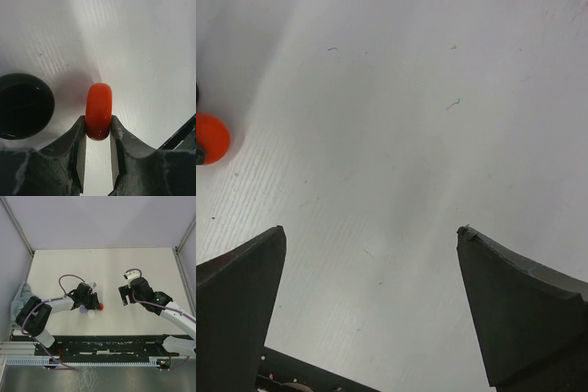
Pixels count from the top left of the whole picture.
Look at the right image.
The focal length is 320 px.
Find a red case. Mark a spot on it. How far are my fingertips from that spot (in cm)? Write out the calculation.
Where the fingertips would meet: at (371, 233), depth ≈ 14.9 cm
Red case: at (207, 137), depth ≈ 28.4 cm
Forward = object depth - fingertip depth = 28.4 - 14.9 = 13.5 cm
Right of the fingertips ≈ -14.8 cm
Down from the fingertips ≈ -7.0 cm
Distance = sqrt(forward^2 + right^2 + down^2) = sqrt(13.5^2 + (-14.8)^2 + (-7.0)^2) = 21.2 cm
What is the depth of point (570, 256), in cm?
34.0
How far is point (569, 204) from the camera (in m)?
0.339
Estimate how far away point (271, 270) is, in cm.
12.8
